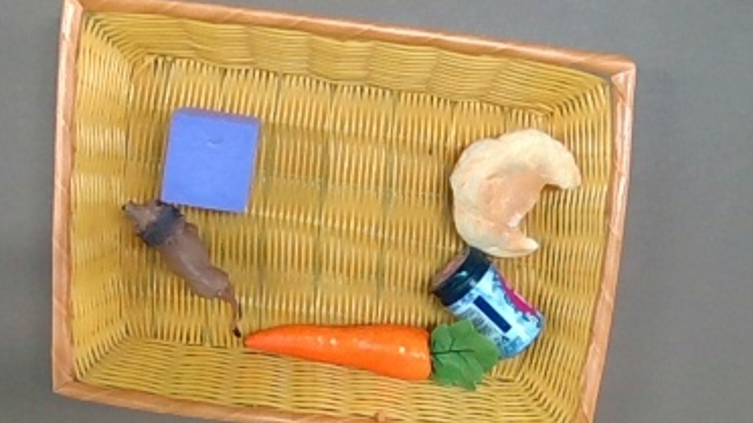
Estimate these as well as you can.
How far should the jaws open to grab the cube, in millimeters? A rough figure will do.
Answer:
58
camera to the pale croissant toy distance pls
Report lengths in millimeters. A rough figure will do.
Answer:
551
